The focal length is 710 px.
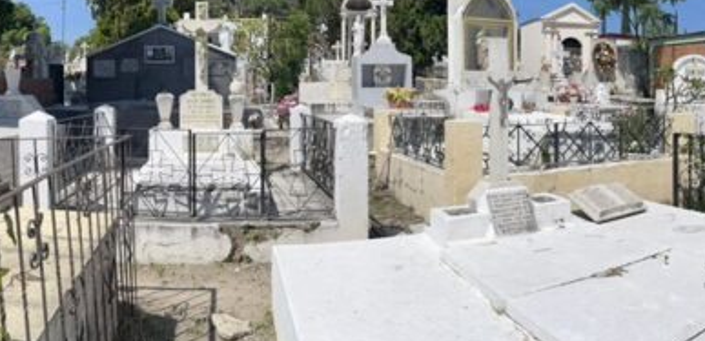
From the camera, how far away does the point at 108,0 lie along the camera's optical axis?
130 feet

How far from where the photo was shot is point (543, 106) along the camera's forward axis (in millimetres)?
17817

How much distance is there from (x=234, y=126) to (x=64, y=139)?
5.63 metres

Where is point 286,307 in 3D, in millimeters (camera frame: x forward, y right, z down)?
(4539, -423, 854)

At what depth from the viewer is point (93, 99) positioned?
24.0 meters

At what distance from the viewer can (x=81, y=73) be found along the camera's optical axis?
34745 mm

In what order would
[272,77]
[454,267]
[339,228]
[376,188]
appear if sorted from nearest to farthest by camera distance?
1. [454,267]
2. [339,228]
3. [376,188]
4. [272,77]

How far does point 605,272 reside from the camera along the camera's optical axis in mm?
4976

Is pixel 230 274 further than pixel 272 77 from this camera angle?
No

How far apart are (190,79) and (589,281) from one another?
68.8 feet

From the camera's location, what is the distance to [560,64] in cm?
2857

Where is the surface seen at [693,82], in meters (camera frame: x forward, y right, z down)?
(17.24, 7.58, -2.02)

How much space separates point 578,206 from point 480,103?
24.6 feet

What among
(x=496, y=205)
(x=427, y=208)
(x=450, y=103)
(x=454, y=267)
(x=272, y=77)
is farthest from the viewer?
(x=272, y=77)

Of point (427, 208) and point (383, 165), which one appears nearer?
point (427, 208)

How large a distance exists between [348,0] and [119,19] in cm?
2014

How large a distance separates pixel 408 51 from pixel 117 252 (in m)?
29.0

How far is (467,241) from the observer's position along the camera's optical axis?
5882mm

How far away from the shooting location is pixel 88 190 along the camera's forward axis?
537cm

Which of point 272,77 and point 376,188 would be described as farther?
point 272,77

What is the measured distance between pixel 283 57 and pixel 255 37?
2.78 m

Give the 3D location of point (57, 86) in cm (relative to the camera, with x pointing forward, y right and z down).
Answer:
(2543, -1105, -311)

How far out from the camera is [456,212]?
6.12 metres
